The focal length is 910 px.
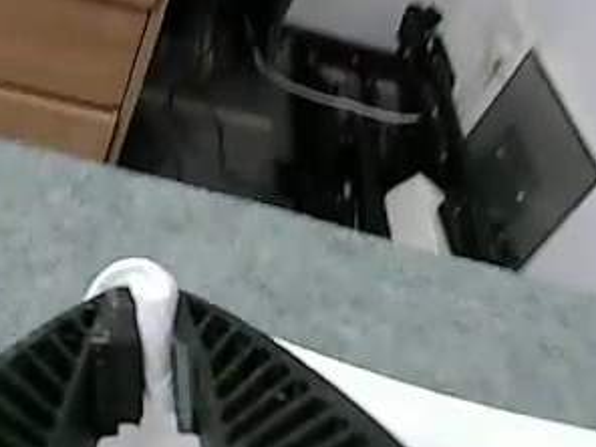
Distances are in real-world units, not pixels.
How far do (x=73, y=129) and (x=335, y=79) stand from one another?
1.432 feet

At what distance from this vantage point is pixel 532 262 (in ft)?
3.55

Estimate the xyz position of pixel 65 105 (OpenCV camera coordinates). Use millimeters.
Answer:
(-266, -135, 1024)

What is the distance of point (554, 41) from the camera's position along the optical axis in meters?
1.07

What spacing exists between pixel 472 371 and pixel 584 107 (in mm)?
698

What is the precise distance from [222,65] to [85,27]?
1.408ft

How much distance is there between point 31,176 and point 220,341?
0.964 ft

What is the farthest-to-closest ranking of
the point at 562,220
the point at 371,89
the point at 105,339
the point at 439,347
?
the point at 371,89 > the point at 562,220 > the point at 439,347 > the point at 105,339

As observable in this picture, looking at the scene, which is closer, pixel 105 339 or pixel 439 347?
pixel 105 339

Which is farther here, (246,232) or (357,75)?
(357,75)

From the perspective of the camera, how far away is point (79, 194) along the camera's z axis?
391mm

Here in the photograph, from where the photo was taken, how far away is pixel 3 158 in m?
0.39

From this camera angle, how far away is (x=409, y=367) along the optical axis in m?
0.38

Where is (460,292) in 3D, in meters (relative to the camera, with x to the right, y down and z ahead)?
(0.070, 0.030, 0.417)

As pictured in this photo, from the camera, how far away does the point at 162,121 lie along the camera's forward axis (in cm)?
124.5

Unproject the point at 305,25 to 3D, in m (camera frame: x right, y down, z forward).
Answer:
(0.011, -0.281, 1.293)

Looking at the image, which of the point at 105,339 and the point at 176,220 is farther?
the point at 176,220

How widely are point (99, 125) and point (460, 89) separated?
0.49m

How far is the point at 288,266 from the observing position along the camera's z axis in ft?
1.30

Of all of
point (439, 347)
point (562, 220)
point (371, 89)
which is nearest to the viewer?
point (439, 347)

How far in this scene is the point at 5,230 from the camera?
0.36m

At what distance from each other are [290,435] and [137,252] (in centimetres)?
28.7

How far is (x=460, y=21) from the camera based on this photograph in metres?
1.25
